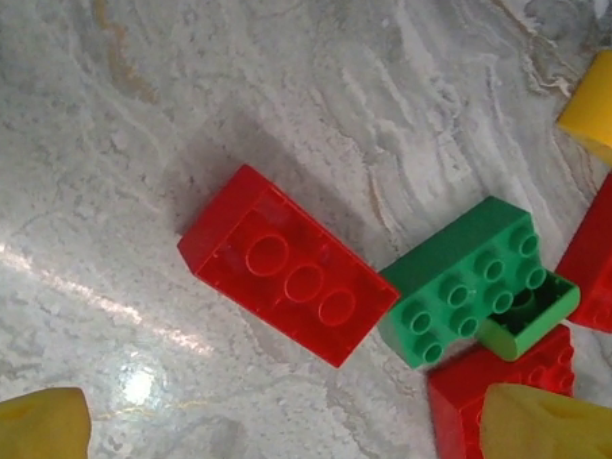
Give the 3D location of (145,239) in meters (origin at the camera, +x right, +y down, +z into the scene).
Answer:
(-0.047, 0.003, 0.152)

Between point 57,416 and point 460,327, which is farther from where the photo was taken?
point 460,327

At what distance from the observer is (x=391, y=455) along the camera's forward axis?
0.793ft

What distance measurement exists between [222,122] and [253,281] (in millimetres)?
46

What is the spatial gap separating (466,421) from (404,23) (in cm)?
15.3

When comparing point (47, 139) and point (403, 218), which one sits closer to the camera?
point (47, 139)

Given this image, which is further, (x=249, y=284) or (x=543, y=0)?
(x=543, y=0)

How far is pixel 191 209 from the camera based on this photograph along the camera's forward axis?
15.5cm

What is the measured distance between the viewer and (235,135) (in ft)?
0.498

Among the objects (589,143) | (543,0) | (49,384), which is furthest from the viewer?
(589,143)

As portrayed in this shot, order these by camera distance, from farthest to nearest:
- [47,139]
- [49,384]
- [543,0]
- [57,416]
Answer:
[543,0], [49,384], [47,139], [57,416]

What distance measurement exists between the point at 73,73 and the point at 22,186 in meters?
0.032

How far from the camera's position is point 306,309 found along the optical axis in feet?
0.528

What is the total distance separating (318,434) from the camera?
21.5 centimetres

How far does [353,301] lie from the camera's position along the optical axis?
0.549 feet

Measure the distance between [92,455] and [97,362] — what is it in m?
0.036

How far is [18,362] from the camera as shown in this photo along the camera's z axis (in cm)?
14.9

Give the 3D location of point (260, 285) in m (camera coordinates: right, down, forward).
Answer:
(-0.013, 0.016, 0.151)

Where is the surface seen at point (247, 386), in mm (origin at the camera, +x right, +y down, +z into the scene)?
(-21, 56, 190)

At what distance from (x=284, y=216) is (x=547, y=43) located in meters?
0.120

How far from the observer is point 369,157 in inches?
6.90

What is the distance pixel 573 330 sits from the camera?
0.876ft

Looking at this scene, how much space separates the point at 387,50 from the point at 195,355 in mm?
115
